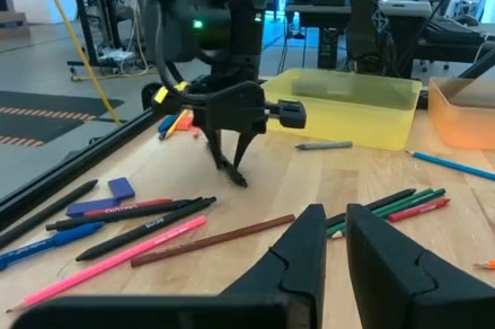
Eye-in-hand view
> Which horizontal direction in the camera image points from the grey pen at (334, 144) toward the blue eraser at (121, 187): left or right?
left
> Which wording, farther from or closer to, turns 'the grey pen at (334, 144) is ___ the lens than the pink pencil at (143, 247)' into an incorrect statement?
closer to
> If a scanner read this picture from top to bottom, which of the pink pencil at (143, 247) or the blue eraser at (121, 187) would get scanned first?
the blue eraser
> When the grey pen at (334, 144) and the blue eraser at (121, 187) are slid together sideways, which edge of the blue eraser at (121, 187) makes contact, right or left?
right
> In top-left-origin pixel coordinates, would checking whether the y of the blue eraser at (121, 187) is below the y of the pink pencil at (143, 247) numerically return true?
yes
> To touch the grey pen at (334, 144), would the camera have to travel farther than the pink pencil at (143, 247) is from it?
yes
